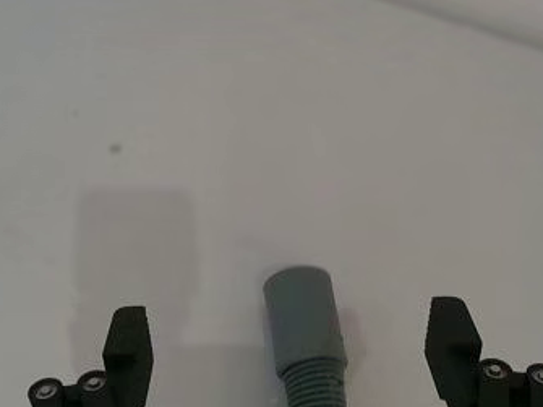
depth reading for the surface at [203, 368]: 10.0 in
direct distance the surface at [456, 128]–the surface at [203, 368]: 7.4 in
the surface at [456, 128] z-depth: 13.5 in
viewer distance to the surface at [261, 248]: 11.3 in
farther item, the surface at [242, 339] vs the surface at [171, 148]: the surface at [171, 148]
